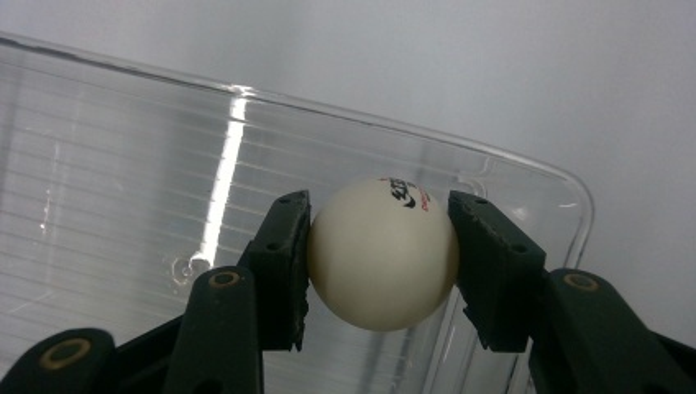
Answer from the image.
1. Would the white ball at (383, 248) make it through a 2 centimetres-wide passage?
no
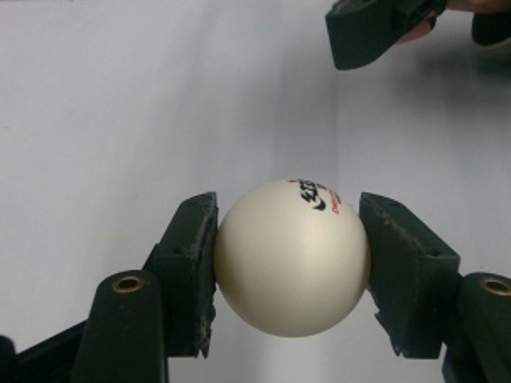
2. Would the white ping-pong ball at (292, 257) make it through a 5 centimetres-wide passage?
yes
